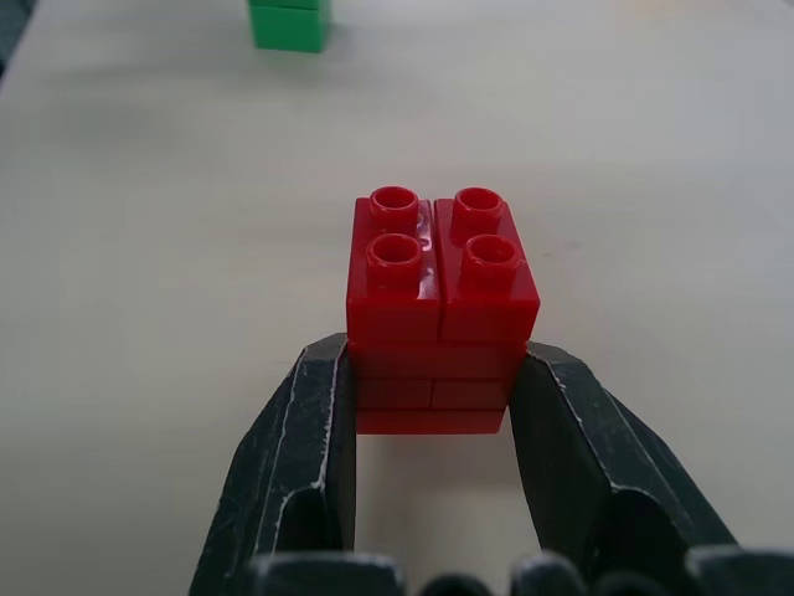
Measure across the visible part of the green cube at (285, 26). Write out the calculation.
Physical span: about 3.4 cm
Opposite edges: (252, 26), (328, 26)
Span in pixels = 328 - 252 = 76 px
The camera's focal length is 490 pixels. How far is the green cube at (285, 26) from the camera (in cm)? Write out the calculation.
Depth = focal length * physical span / span in pixels = 490 * 3.4 / 76 = 21.9 cm
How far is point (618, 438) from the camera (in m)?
0.063
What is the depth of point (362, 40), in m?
0.233
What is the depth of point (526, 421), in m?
0.084
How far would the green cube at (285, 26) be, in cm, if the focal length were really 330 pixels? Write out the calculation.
Depth = focal length * physical span / span in pixels = 330 * 3.4 / 76 = 14.8 cm
